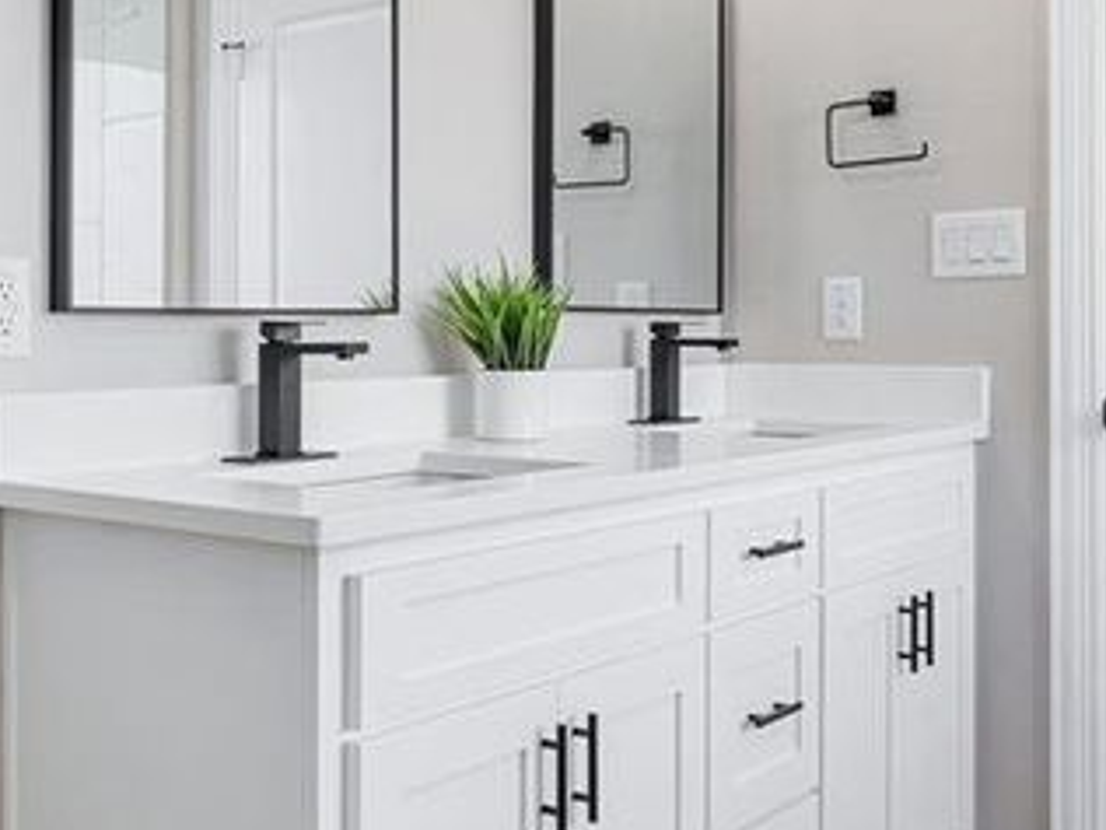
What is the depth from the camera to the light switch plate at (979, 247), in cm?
282.8
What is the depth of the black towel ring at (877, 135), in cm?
297.7
